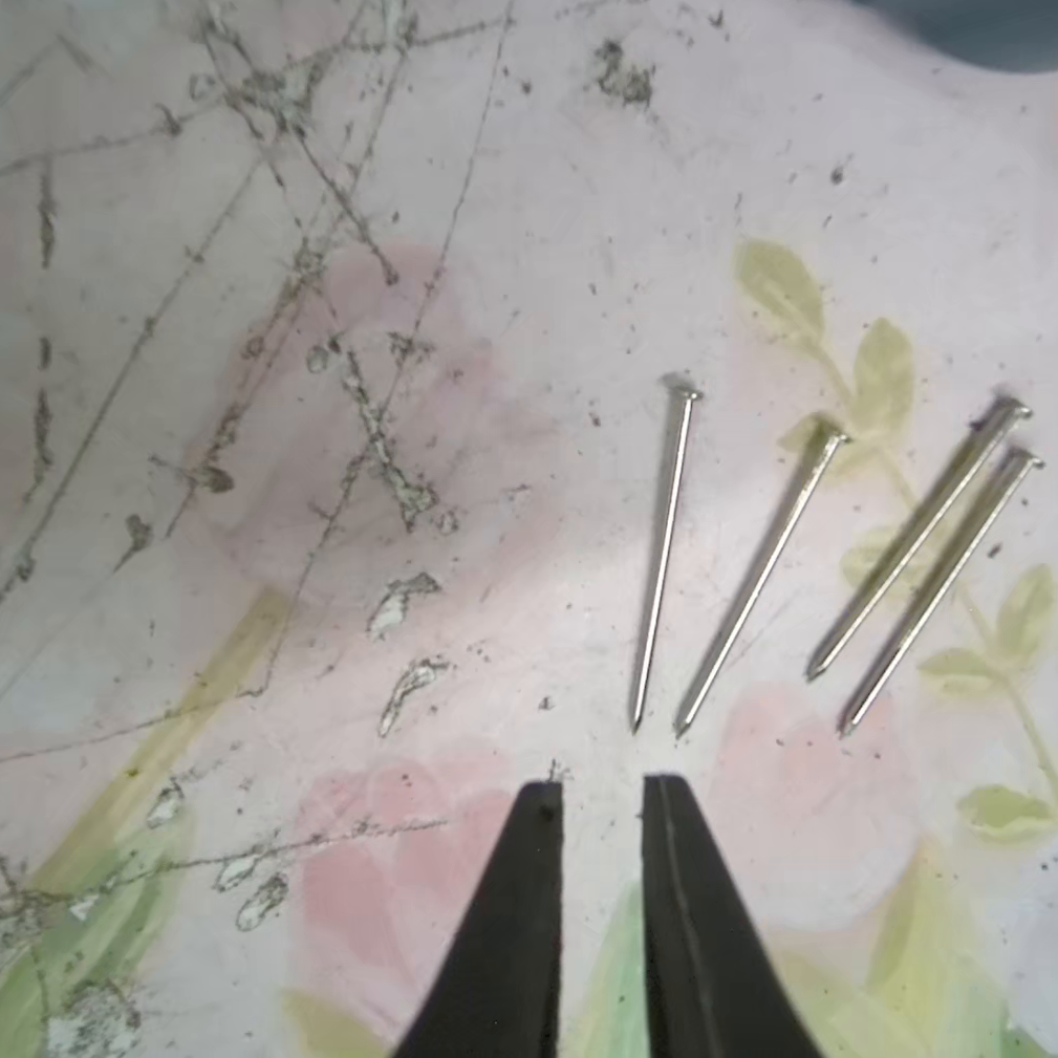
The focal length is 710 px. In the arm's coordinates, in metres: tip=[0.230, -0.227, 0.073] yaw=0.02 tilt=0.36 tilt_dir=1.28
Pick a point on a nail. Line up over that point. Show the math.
Nail: pixel (1005, 413)
Where the gripper would land: (576, 630)
Gap right in the image ≈ 0.096 m
Gap up in the image ≈ 0.044 m
Image right, in the arm's axes = (cos(yaw), sin(yaw)) = (cos(0.02), sin(0.02)) = (1.000, 0.020)
Image up, in the arm's axes = (-sin(yaw), cos(yaw)) = (-0.020, 1.000)
Move = gap right * image right + gap up * image up = 0.096 * (1.000, 0.020) + 0.044 * (-0.020, 1.000) = (0.095, 0.046) m
Target = tip + move = (0.230, -0.227) + (0.095, 0.046) = (0.325, -0.181) m
Length of the move = sqrt(0.095^2 + 0.046^2) = 0.106 m
Already lined up (within 0.02 m)? 0.106 >= 0.02, so no
